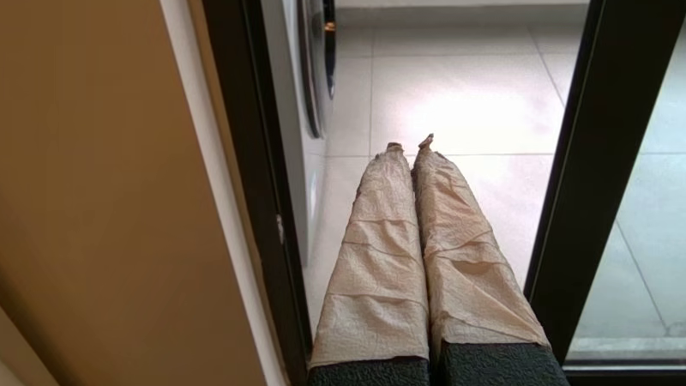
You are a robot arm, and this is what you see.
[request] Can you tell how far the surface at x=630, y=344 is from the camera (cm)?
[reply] 109.7 cm
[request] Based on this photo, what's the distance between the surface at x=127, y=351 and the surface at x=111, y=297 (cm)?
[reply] 12.3 cm
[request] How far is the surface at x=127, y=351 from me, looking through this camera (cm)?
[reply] 80.5 cm
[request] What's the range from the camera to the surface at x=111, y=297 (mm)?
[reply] 725 mm
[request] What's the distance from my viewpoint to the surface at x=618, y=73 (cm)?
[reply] 57.8 cm
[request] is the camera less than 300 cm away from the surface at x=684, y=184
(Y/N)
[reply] Y
